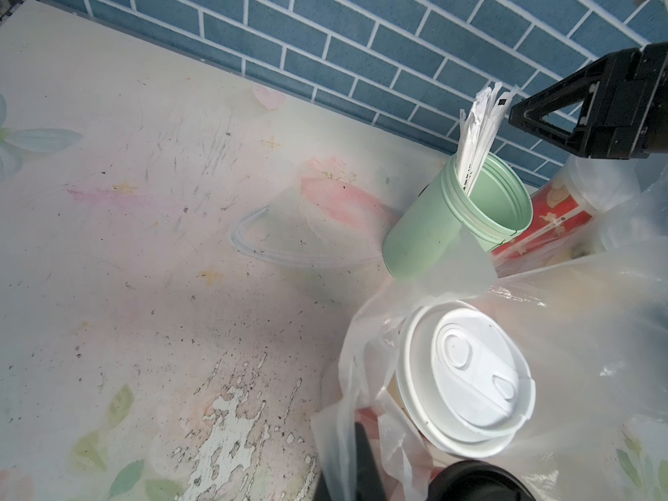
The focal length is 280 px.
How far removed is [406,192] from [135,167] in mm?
383

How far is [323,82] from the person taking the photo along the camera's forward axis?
0.499m

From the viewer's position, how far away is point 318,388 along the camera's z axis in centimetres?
30.0

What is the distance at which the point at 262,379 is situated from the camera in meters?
0.288

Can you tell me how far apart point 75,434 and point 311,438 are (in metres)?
0.196

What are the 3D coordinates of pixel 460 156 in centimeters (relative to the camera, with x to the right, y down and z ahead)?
(12.7, -8.6, 27.9)

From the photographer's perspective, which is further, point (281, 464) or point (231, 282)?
point (231, 282)

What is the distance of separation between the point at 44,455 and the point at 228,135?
363 millimetres

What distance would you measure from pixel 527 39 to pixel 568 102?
0.977 ft

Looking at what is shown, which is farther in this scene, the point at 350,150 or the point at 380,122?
the point at 380,122

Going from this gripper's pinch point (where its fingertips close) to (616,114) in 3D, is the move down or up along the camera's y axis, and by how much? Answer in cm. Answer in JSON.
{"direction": "up", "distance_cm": 14.5}

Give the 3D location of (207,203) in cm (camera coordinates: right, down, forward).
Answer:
(-15.4, -5.2, 35.6)

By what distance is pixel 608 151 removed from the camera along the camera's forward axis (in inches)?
7.92

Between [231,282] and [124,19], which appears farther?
[124,19]

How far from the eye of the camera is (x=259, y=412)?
0.274m

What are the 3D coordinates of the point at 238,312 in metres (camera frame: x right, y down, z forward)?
(-0.104, 0.065, 0.310)

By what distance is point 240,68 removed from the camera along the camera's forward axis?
0.484 meters

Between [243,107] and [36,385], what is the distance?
38.1 centimetres

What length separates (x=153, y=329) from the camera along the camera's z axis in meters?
0.278

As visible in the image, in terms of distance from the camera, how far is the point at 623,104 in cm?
18.9

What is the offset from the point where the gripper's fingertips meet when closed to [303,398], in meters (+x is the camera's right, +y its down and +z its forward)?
(-0.037, 0.091, 0.199)

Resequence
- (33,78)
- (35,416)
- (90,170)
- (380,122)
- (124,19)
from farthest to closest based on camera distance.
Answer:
1. (380,122)
2. (124,19)
3. (33,78)
4. (90,170)
5. (35,416)

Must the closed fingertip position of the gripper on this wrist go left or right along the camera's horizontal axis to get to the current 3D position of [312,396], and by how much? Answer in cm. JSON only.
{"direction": "left", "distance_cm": 2.8}

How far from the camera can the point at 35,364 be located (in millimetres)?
241

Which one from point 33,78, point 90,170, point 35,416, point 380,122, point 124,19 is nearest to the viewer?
point 35,416

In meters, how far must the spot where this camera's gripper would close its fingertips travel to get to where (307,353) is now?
0.231

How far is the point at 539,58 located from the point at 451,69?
0.464 ft
